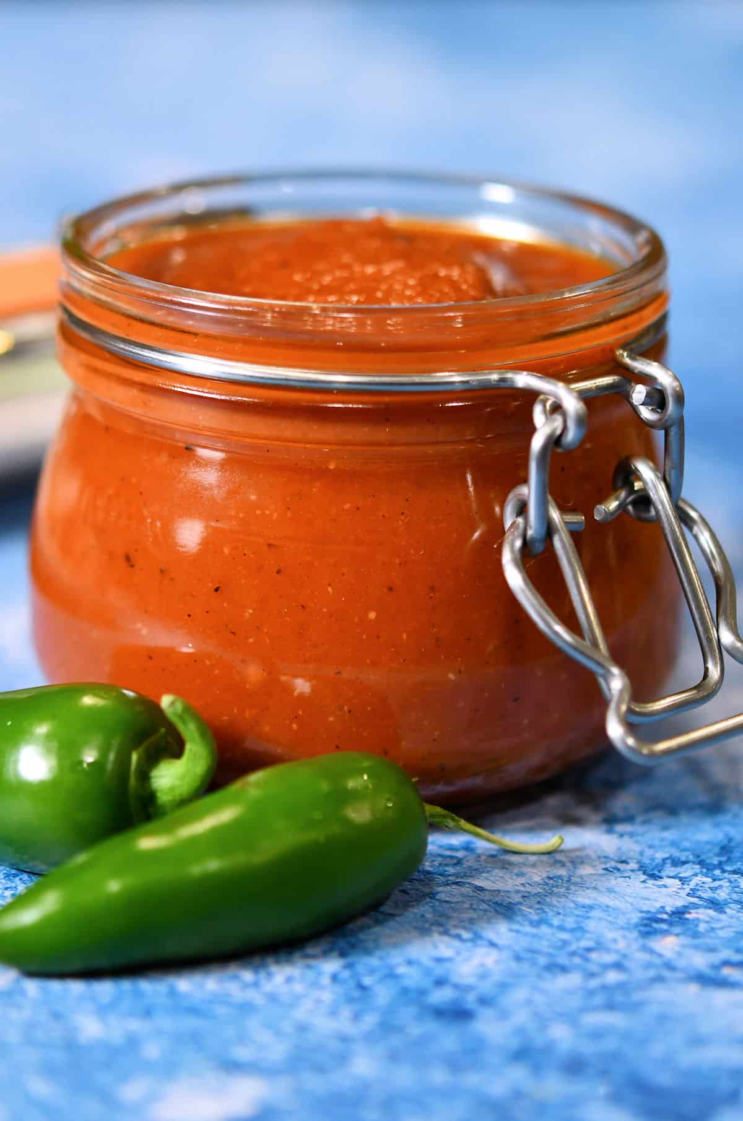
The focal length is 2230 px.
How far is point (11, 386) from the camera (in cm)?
47.1
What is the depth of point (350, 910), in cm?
31.0
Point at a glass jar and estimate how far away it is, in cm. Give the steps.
Pixel: (342, 492)
Opposite edges: (69, 407), (673, 595)
Span in pixels = √((673 - 69)² + (595 - 407)²) = 633 px
Physical span ≈ 9.4 cm
Distance = focal length × physical span / span in pixels = 2230 × 9.4 / 633 = 33.1 cm
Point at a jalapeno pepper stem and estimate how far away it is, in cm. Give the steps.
Pixel: (483, 834)
Opposite edges: (426, 814), (555, 851)
Span in pixels = √((555 - 426)² + (851 - 814)²) = 134 px
Physical span ≈ 2.0 cm
Distance = focal length × physical span / span in pixels = 2230 × 2.0 / 134 = 33.3 cm
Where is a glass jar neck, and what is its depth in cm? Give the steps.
Pixel: (362, 326)
Opposite edges: (62, 281), (662, 281)
Span in pixels = 662 - 62 = 600 px
Physical span ≈ 9.0 cm
Distance = focal length × physical span / span in pixels = 2230 × 9.0 / 600 = 33.5 cm
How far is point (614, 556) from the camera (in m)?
0.343
